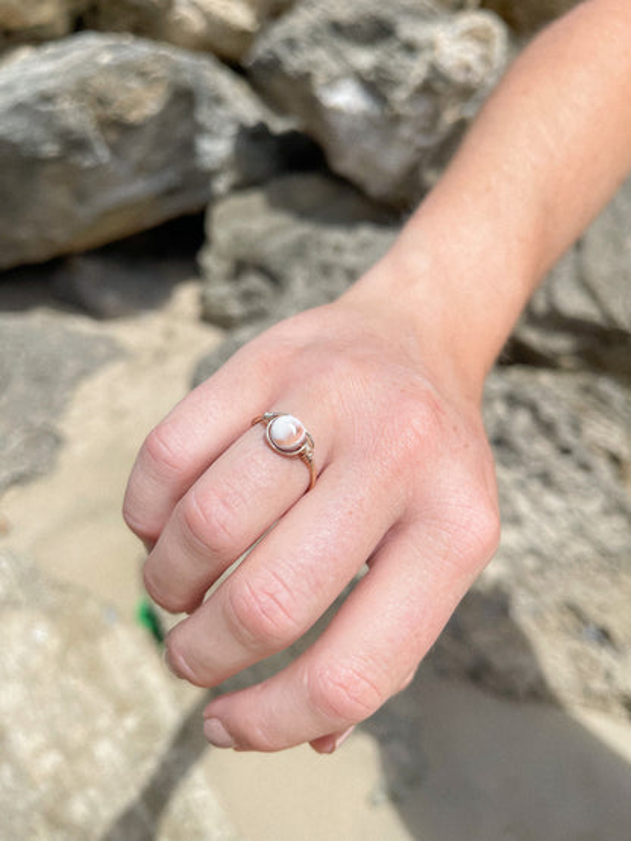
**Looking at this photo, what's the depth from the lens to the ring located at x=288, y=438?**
23.3 centimeters

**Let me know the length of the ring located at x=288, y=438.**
1.9 centimeters

